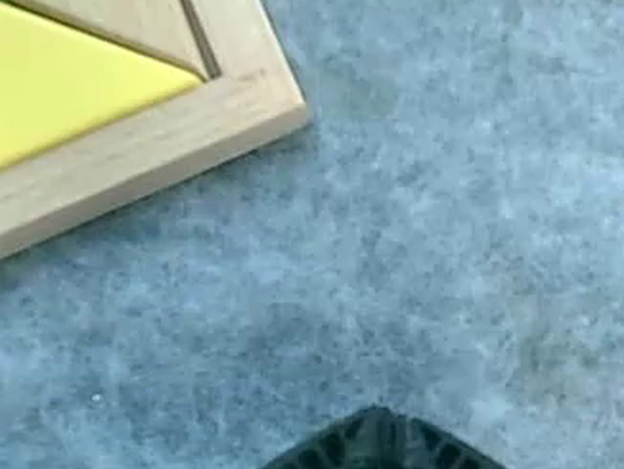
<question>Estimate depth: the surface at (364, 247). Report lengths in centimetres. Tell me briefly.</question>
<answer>Somewhere near 13.6 cm.</answer>
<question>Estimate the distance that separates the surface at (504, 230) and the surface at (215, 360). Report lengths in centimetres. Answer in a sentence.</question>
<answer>My estimate is 5.0 cm.</answer>
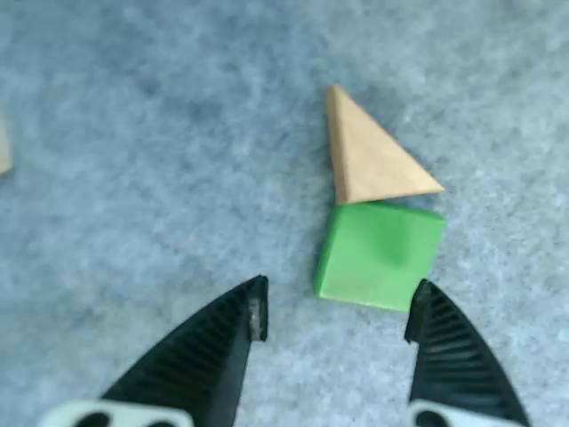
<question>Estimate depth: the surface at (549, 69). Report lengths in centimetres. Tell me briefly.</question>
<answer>Somewhere near 12.2 cm.</answer>
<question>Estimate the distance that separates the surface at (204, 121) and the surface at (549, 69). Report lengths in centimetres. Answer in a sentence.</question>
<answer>My estimate is 10.6 cm.</answer>
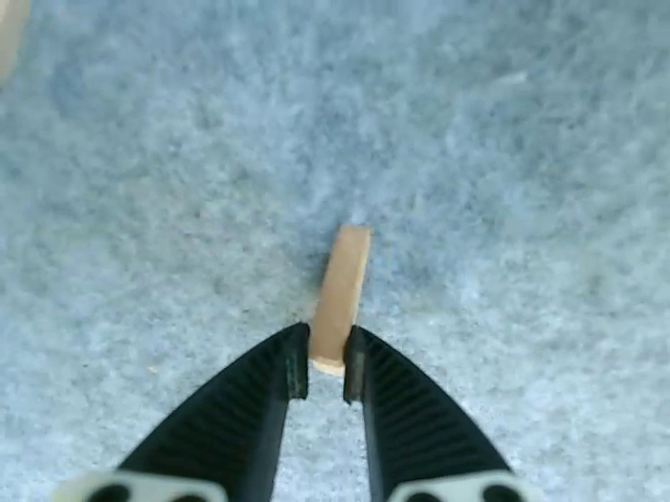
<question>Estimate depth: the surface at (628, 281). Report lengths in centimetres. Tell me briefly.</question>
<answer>Somewhere near 12.3 cm.</answer>
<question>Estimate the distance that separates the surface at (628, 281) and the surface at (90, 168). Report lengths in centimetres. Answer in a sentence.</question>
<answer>My estimate is 14.0 cm.</answer>
